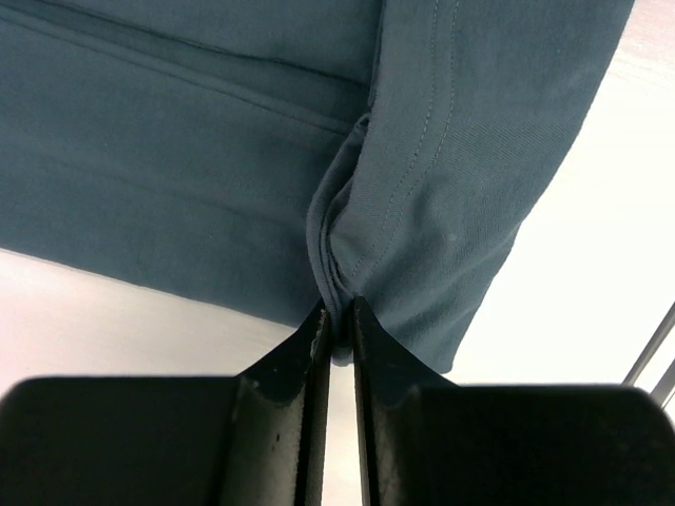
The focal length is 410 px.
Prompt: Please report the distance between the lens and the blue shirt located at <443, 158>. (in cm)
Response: 13.3cm

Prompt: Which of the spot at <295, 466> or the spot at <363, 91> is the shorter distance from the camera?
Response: the spot at <295, 466>

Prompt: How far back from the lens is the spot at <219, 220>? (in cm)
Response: 15.8cm

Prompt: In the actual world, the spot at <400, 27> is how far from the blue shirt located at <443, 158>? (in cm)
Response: 4.2cm

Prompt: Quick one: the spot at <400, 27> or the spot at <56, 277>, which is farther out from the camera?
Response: the spot at <56, 277>

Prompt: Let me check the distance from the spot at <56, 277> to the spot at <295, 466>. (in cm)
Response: 15.7cm

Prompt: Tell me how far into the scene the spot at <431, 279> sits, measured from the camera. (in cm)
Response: 14.6cm

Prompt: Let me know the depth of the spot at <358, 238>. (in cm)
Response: 14.0cm

